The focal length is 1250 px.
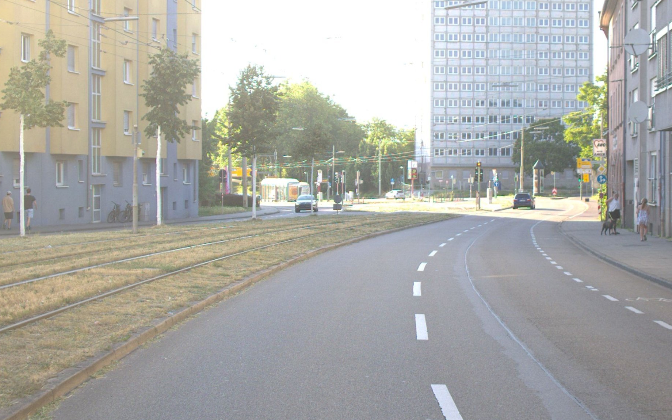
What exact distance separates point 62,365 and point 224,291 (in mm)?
7609

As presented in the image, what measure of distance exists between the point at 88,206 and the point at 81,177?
65.6 inches

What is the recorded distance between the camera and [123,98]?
66.7 m

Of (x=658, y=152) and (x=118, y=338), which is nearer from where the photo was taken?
(x=118, y=338)

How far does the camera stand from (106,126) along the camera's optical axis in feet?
217

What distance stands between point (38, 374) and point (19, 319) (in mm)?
3460

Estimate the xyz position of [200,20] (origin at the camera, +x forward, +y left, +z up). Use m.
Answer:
(79.18, 8.55, 11.92)

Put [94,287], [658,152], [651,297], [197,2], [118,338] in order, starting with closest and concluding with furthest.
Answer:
[118,338]
[94,287]
[651,297]
[658,152]
[197,2]

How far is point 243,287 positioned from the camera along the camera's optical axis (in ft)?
61.7

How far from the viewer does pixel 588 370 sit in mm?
10989

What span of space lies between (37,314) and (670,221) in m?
35.2

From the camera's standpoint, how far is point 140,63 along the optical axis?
6925 centimetres

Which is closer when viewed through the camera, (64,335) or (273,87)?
(64,335)

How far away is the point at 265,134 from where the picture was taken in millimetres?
63632

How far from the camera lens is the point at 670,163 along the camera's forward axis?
44.9 metres

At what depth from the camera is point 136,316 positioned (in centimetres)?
1353

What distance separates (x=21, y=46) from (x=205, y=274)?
3749 centimetres

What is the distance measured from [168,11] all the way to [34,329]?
62.8 m

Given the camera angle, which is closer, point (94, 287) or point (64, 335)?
point (64, 335)

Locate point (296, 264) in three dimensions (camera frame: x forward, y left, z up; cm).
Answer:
(2533, 80, -109)

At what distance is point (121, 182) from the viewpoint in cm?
6756

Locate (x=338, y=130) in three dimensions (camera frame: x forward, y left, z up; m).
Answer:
(79.46, -0.16, 5.04)

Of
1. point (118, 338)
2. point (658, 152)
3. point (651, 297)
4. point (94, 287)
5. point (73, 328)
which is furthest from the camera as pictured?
point (658, 152)
